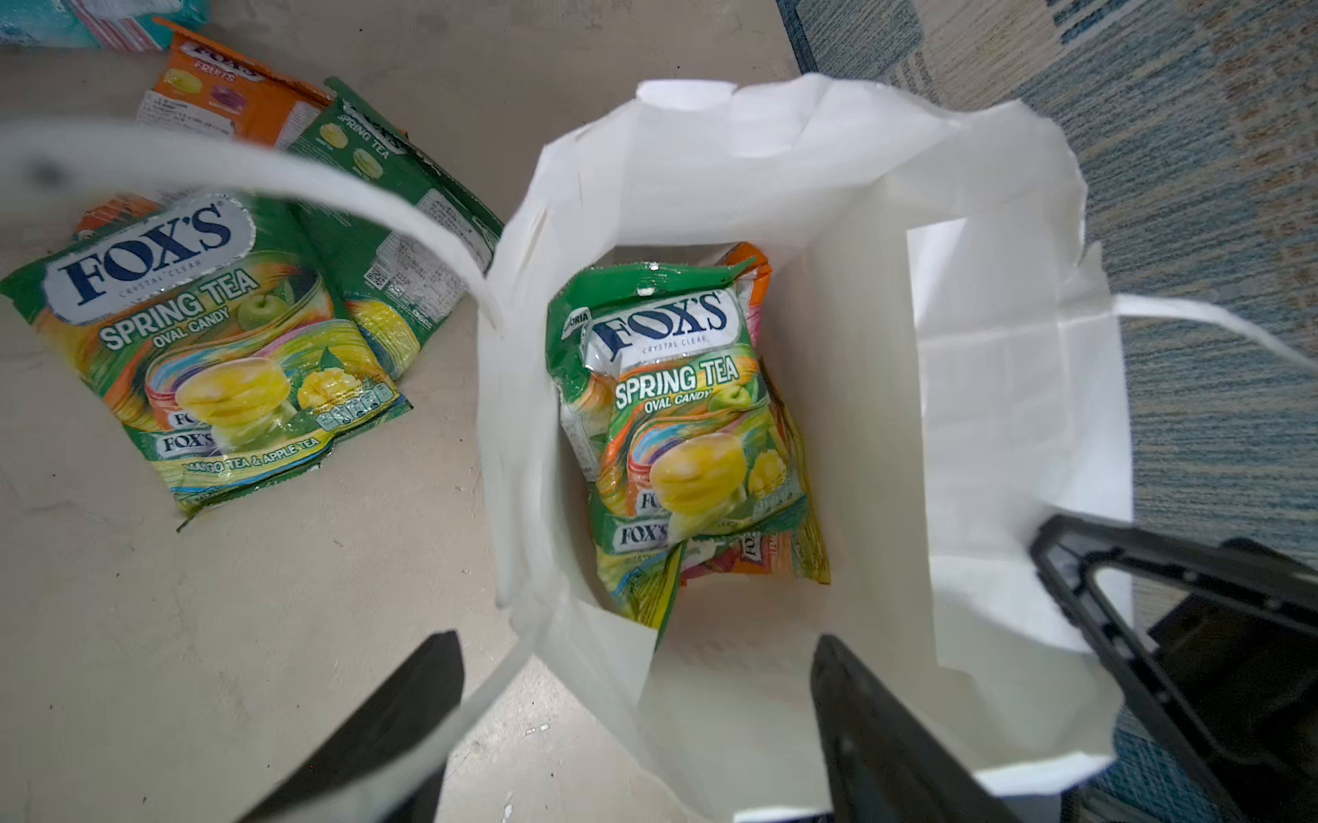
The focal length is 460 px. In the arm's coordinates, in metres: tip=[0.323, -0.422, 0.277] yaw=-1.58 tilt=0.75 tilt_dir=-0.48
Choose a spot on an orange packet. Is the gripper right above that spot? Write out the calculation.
Orange packet: at (752, 259)
Where the gripper would land: (496, 542)
Gap right in the image: about 0.092 m
Gap up in the image: about 0.136 m
Image right, in the arm's axes = (cos(yaw), sin(yaw)) = (cos(-1.58), sin(-1.58)) = (-0.009, -1.000)
Image up, in the arm's axes = (-sin(yaw), cos(yaw)) = (1.000, -0.009)
Move = gap right * image right + gap up * image up = 0.092 * (-0.009, -1.000) + 0.136 * (1.000, -0.009) = (0.135, -0.093) m
New position = tip + move = (0.323, -0.422) + (0.135, -0.093) = (0.458, -0.515) m
Distance to move = sqrt(0.135^2 + (-0.093)^2) = 0.164 m
Lined up (within 0.02 m)? 0.164 >= 0.02, so no
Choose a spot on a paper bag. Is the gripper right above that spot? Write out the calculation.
Paper bag: at (998, 427)
Where the gripper would land: (496, 542)
Gap right in the image: about 0.129 m
Gap up in the image: about 0.051 m
Image right, in the arm's axes = (cos(yaw), sin(yaw)) = (cos(-1.58), sin(-1.58)) = (-0.009, -1.000)
Image up, in the arm's axes = (-sin(yaw), cos(yaw)) = (1.000, -0.009)
Move = gap right * image right + gap up * image up = 0.129 * (-0.009, -1.000) + 0.051 * (1.000, -0.009) = (0.050, -0.129) m
New position = tip + move = (0.323, -0.422) + (0.050, -0.129) = (0.373, -0.551) m
Distance to move = sqrt(0.050^2 + (-0.129)^2) = 0.138 m
Lined up (within 0.02 m)? 0.138 >= 0.02, so no
